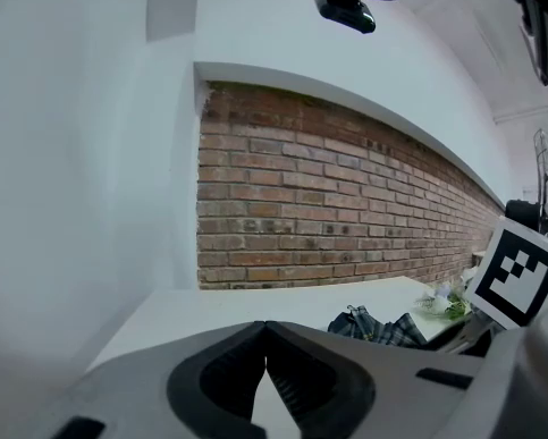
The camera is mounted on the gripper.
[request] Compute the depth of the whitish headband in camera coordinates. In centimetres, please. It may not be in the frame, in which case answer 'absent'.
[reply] absent
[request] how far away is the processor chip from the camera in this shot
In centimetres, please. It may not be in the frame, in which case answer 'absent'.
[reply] absent
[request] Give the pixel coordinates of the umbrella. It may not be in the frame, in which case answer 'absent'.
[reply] (381,329)
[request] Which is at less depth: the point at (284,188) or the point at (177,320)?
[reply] The point at (177,320).
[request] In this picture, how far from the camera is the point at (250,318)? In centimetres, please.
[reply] Roughly 27.8 cm.
